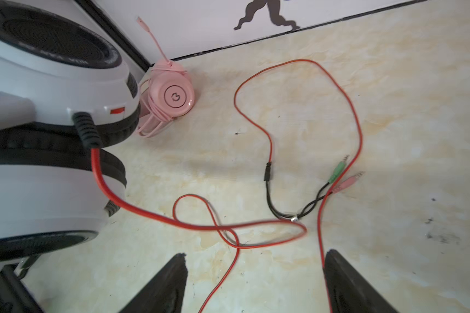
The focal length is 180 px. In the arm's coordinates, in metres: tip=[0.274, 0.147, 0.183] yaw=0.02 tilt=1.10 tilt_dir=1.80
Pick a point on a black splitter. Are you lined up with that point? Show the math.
Black splitter: pixel (267, 171)
Spot straight below the gripper: (307, 275)
Offset right in the image ≈ -0.038 m
Offset up in the image ≈ 0.136 m
Image right, in the arm's axes = (cos(yaw), sin(yaw)) = (cos(0.02), sin(0.02)) = (1.000, 0.020)
Image up, in the arm's axes = (-sin(yaw), cos(yaw)) = (-0.020, 1.000)
Move = offset right × image right + offset up × image up = -0.038 × (1.000, 0.020) + 0.136 × (-0.020, 1.000) = (-0.041, 0.135) m
New position = tip + move = (0.274, 0.147) + (-0.041, 0.135) = (0.233, 0.282) m
Distance to move = √((-0.041)² + 0.135²) = 0.141 m
Lined up (within 0.02 m)? 0.141 ≥ 0.02, so no
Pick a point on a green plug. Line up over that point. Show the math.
Green plug: pixel (337, 171)
Spot straight below the gripper: (307, 275)
Offset right in the image ≈ 0.063 m
Offset up in the image ≈ 0.118 m
Image right, in the arm's axes = (cos(yaw), sin(yaw)) = (cos(0.02), sin(0.02)) = (1.000, 0.020)
Image up, in the arm's axes = (-sin(yaw), cos(yaw)) = (-0.020, 1.000)
Move = offset right × image right + offset up × image up = 0.063 × (1.000, 0.020) + 0.118 × (-0.020, 1.000) = (0.061, 0.119) m
New position = tip + move = (0.274, 0.147) + (0.061, 0.119) = (0.335, 0.266) m
Distance to move = √(0.061² + 0.119²) = 0.134 m
Lined up to begin with (within 0.02 m)? 0.134 ≥ 0.02, so no
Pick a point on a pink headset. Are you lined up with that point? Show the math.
Pink headset: pixel (173, 93)
Spot straight below the gripper: (307, 275)
Offset right in the image ≈ -0.246 m
Offset up in the image ≈ 0.354 m
Image right, in the arm's axes = (cos(yaw), sin(yaw)) = (cos(0.02), sin(0.02)) = (1.000, 0.020)
Image up, in the arm's axes = (-sin(yaw), cos(yaw)) = (-0.020, 1.000)
Move = offset right × image right + offset up × image up = -0.246 × (1.000, 0.020) + 0.354 × (-0.020, 1.000) = (-0.253, 0.349) m
New position = tip + move = (0.274, 0.147) + (-0.253, 0.349) = (0.021, 0.496) m
Distance to move = √((-0.253)² + 0.349²) = 0.431 m
Lined up (within 0.02 m)? 0.431 ≥ 0.02, so no
